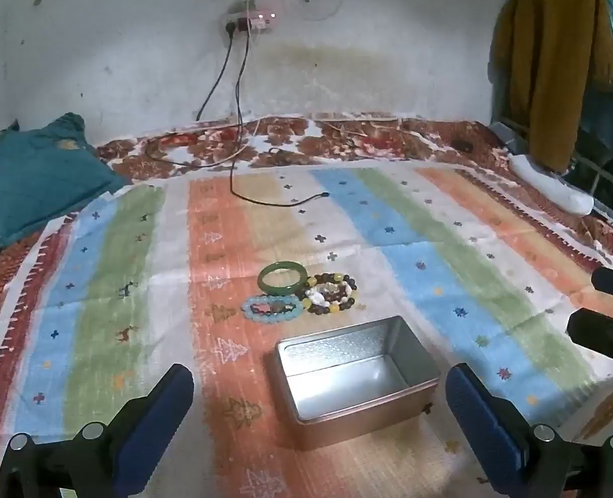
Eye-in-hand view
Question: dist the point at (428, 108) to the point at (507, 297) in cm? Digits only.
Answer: 104.2

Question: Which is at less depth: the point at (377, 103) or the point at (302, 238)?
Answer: point at (302, 238)

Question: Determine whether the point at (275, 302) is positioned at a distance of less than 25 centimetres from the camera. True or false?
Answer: False

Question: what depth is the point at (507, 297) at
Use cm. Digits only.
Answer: 44.5

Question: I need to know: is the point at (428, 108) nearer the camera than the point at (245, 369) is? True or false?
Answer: False

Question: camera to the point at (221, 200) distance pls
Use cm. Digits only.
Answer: 65.7

